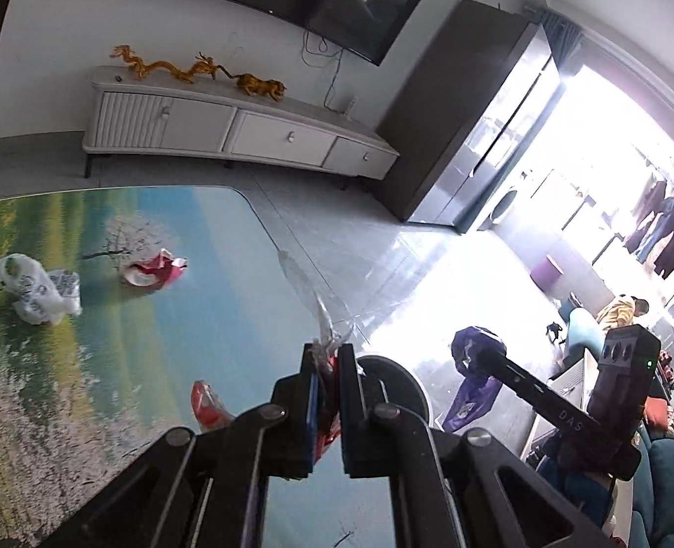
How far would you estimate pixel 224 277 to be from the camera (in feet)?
1.08

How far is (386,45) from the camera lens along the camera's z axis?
142.9cm

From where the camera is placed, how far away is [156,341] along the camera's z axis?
23.5 cm

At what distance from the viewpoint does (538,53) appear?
4.097 feet

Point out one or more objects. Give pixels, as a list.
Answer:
- clear wrapper (303, 285)

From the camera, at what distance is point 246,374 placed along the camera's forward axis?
0.26 meters

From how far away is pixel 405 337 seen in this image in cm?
119.8

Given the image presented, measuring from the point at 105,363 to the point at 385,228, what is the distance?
1.78 m

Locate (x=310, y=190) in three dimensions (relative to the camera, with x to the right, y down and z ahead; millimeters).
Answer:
(-153, -487, 1710)

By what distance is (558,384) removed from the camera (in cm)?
117.3

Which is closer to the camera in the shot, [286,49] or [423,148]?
[286,49]

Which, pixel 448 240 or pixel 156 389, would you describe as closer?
pixel 156 389

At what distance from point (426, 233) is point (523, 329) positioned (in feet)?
3.49

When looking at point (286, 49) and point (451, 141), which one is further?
point (451, 141)

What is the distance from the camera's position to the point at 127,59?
0.75 m

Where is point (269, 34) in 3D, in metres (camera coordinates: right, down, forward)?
(-0.322, -1.172, 1.114)

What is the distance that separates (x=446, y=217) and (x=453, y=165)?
653 mm

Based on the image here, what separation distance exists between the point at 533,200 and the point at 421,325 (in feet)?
10.93
